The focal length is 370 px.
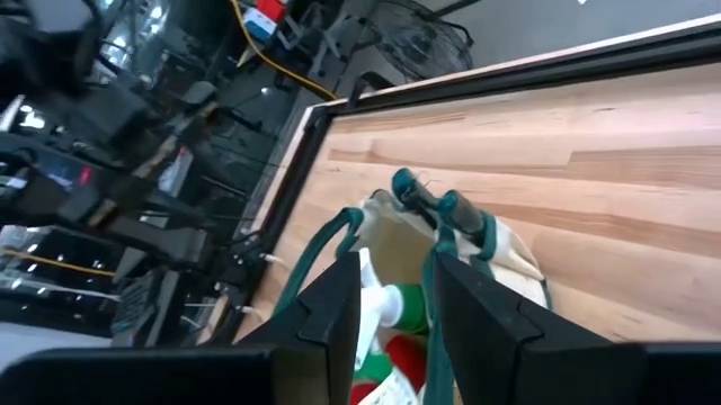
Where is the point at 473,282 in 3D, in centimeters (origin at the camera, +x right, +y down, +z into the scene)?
(2.4, 1.8, 8.2)

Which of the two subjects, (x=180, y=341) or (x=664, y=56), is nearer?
(x=664, y=56)

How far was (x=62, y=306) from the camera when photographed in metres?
2.919

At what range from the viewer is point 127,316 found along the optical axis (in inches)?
46.85

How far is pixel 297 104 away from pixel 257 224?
338.0 cm

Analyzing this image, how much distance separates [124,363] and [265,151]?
4160 millimetres

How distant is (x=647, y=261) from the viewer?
243mm

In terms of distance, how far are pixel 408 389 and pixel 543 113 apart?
0.290 m

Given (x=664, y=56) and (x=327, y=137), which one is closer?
(x=664, y=56)

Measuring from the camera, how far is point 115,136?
328mm

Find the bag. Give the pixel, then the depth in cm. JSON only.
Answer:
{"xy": [397, 250], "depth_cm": 26.8}

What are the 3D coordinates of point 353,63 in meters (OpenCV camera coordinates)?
(-0.126, -1.223, 3.193)

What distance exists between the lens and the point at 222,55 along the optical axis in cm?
349.2

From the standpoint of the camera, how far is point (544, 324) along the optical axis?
0.063m

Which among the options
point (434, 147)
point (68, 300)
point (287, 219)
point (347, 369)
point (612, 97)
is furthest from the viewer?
point (68, 300)

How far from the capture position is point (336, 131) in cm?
72.4

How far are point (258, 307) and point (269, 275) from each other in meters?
0.062

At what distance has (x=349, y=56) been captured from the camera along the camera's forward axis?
3290mm
